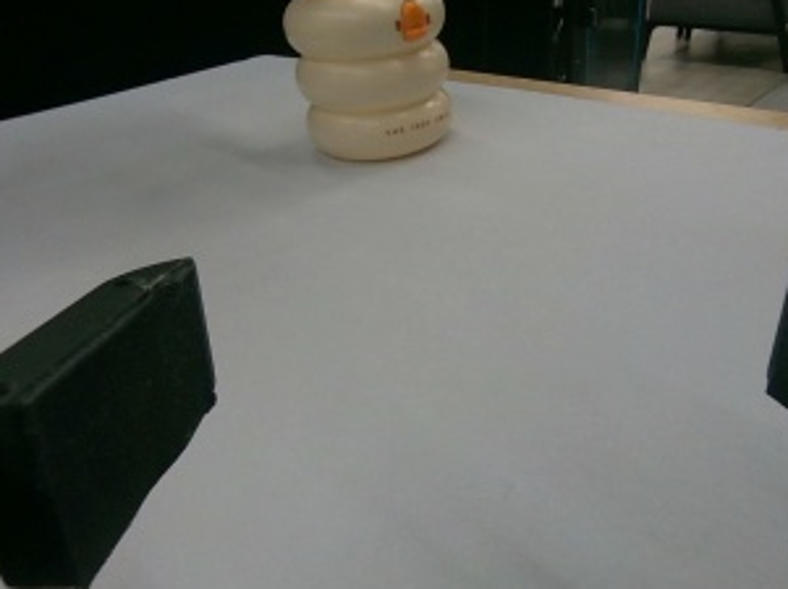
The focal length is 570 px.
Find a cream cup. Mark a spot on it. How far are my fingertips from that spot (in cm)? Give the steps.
Where the fingertips would meet: pixel (494, 321), depth ~ 11.2 cm
Cream cup: pixel (362, 19), depth ~ 32.9 cm
Forward = object depth - fingertip depth = 32.9 - 11.2 = 21.7 cm
Right of the fingertips ~ -5.9 cm
Down from the fingertips ~ -16.2 cm
Straight-line distance = sqrt(forward**2 + right**2 + down**2) = sqrt(21.7**2 + (-5.9)**2 + (-16.2)**2) = 27.7 cm
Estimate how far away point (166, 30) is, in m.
0.779
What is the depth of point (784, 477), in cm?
15.7
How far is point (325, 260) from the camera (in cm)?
28.0
